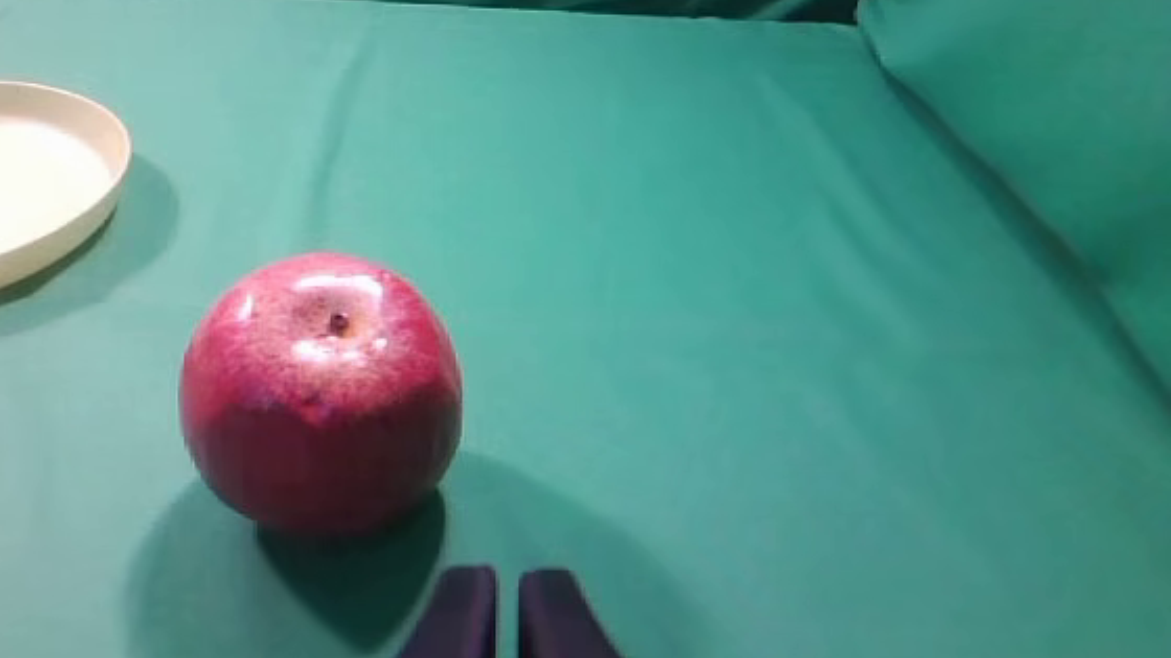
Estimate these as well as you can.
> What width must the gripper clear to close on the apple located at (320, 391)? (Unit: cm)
7.6 cm
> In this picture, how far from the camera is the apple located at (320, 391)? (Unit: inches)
10.4 in
